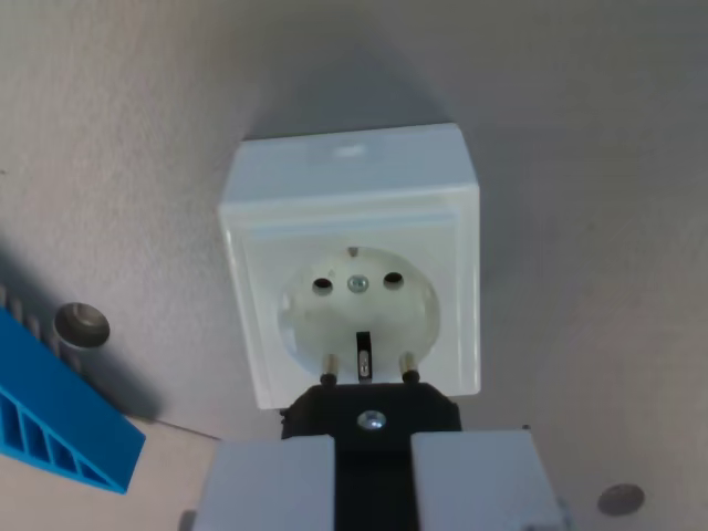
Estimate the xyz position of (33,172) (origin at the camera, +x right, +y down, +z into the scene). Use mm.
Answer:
(-93, -28, 201)

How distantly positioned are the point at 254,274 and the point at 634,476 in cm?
17.8

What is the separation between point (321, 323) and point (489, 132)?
72 millimetres

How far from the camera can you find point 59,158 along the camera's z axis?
199mm

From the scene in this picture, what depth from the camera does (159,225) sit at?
0.21m

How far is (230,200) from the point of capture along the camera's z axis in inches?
6.25

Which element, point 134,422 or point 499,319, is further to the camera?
point 134,422

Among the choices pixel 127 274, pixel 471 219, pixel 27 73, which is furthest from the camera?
pixel 127 274

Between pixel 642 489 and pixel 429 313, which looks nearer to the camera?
pixel 429 313

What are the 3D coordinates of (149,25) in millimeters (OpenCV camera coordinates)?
(-53, -64, 182)

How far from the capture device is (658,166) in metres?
0.20

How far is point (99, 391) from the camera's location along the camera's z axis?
0.24 meters

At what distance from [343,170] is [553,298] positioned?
0.09 meters

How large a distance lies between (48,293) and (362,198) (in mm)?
122

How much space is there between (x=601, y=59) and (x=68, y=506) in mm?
244

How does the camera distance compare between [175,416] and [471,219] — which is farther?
[175,416]

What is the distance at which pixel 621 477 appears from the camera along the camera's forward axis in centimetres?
25.8

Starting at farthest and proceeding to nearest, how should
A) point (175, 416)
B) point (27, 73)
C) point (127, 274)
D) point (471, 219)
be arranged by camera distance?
point (175, 416) → point (127, 274) → point (27, 73) → point (471, 219)

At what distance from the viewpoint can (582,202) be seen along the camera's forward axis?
0.669 feet

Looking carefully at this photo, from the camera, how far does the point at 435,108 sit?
0.19m

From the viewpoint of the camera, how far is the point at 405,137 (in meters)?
0.18

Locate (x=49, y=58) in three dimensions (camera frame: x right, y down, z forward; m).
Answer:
(-0.081, -0.057, 0.186)

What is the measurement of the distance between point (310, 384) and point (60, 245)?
95 millimetres
